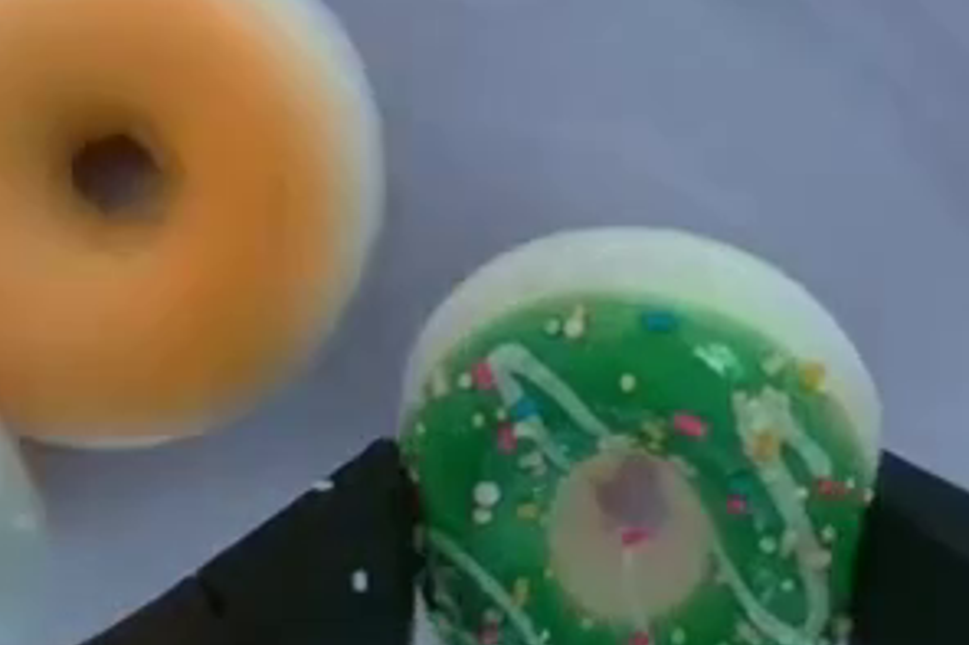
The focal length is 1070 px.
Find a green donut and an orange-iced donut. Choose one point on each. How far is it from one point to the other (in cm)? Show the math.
Green donut: at (636, 450), depth ≈ 8.7 cm
Orange-iced donut: at (99, 132), depth ≈ 9.1 cm
Offset across the image ≈ 5.3 cm
Depth offset = 9.1 - 8.7 = 0.4 cm
Total distance = √(offset across the image² + depth offset²) = √(5.3² + 0.4²) = 5.3 cm
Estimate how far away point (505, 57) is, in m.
0.109
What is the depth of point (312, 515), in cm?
8.6
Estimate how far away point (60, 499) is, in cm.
11.4
